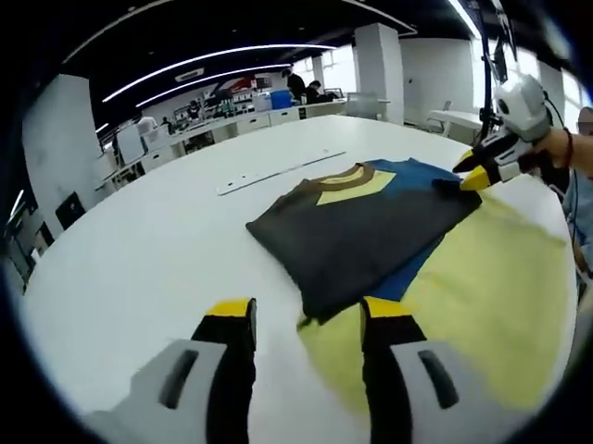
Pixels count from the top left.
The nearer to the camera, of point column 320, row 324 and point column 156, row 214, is point column 320, row 324.
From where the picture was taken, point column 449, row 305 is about 117mm away.
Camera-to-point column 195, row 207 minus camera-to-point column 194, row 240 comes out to 75mm.
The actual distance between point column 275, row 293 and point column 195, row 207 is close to 247mm.
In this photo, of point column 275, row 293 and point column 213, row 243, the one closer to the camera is point column 275, row 293.
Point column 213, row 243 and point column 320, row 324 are 170mm apart.
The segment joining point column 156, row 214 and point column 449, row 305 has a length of 493mm.
